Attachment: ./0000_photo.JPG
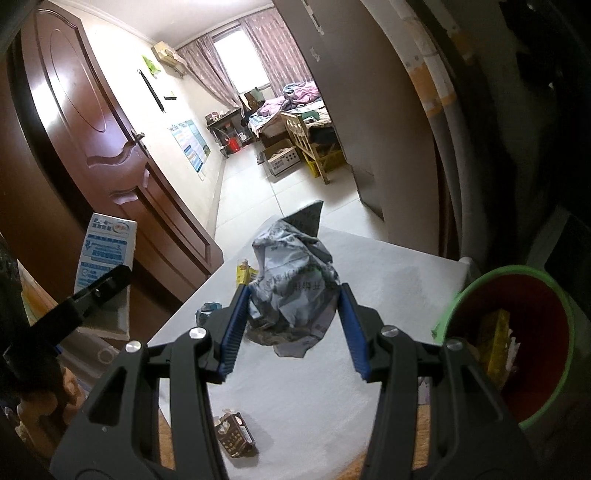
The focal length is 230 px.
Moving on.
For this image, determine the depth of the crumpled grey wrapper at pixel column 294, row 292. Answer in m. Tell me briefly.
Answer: Depth: 0.105 m.
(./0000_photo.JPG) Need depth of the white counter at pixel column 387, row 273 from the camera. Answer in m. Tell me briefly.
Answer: Close to 0.370 m.
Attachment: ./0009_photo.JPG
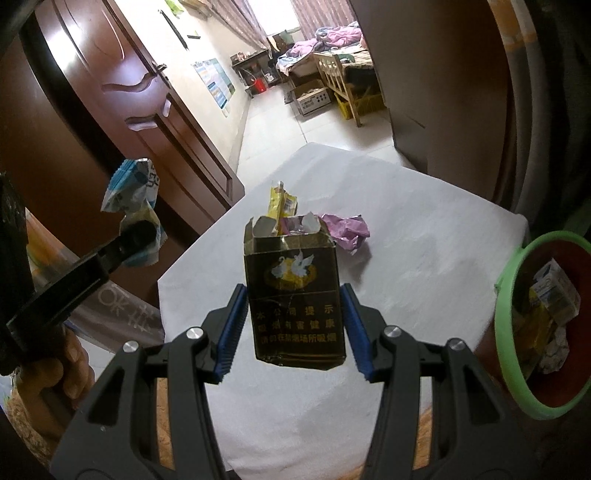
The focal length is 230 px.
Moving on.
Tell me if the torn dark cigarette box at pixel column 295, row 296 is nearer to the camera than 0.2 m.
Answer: yes
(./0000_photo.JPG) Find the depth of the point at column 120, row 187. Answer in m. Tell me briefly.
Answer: The depth is 0.658 m.
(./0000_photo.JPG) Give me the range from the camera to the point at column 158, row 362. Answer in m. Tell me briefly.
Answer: 0.063 m or so.
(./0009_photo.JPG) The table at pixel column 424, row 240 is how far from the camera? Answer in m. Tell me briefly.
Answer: 0.283 m or so.
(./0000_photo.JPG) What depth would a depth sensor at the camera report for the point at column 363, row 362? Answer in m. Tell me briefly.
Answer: About 0.070 m.
